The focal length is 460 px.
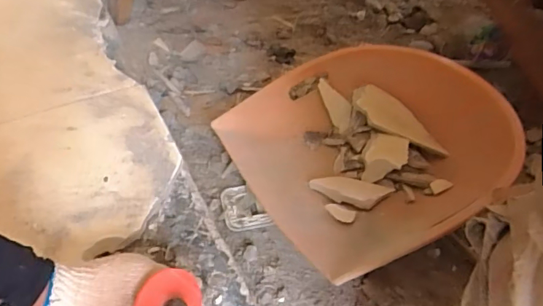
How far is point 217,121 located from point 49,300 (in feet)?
1.43

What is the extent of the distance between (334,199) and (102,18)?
1.937 feet

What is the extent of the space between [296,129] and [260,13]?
500mm

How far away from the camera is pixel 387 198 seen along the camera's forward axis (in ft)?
2.43

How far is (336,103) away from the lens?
33.22 inches

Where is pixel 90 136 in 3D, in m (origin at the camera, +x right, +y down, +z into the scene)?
(-0.270, -0.024, 0.687)

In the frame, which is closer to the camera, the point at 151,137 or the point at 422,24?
the point at 151,137

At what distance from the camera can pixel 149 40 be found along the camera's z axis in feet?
3.54

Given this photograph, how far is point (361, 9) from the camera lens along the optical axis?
1246 mm

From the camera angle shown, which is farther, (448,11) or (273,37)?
(448,11)

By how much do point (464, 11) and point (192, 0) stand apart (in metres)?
0.72

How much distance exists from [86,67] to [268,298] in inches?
20.00

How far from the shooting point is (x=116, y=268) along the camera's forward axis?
43.5cm

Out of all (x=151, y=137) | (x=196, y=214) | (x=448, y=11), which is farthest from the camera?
(x=448, y=11)

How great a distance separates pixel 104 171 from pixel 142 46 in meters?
0.50

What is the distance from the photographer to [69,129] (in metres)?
0.69

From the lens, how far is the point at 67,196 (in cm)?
60.9

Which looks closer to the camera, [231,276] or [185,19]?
[231,276]

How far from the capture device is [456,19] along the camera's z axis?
1.21m

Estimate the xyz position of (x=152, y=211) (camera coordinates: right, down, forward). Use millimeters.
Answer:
(-155, 76, 597)

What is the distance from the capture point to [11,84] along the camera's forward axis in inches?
30.39

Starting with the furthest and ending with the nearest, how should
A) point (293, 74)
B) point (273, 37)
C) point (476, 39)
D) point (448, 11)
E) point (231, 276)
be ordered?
point (448, 11)
point (273, 37)
point (476, 39)
point (293, 74)
point (231, 276)

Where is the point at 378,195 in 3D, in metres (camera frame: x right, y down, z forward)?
(0.169, 0.068, 0.732)
